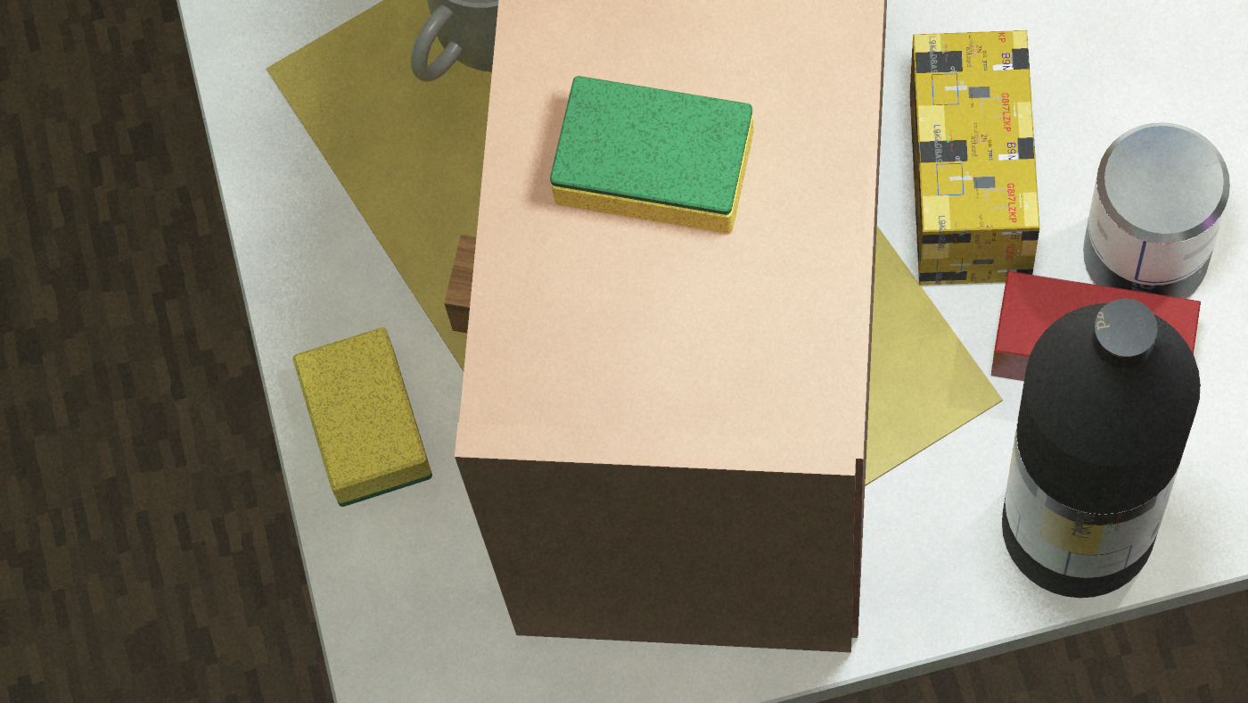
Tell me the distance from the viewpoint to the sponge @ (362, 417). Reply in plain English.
From the lens, the sponge @ (362, 417) is about 6 ft away.

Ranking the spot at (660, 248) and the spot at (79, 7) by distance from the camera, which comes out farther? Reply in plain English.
Of the two, the spot at (660, 248) and the spot at (79, 7), the farther is the spot at (79, 7).

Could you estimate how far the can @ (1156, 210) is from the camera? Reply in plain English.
Measured from the camera, the can @ (1156, 210) is 6 ft away.

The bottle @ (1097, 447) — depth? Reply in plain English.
The bottle @ (1097, 447) has a depth from the camera of 5 ft.

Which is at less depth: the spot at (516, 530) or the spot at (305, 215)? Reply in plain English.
Out of the spot at (516, 530) and the spot at (305, 215), closest to the camera is the spot at (516, 530).

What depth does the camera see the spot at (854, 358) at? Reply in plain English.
Relative to the camera, the spot at (854, 358) sits at a depth of 5 ft.

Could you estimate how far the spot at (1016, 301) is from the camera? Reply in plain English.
The depth of the spot at (1016, 301) is 6 ft.

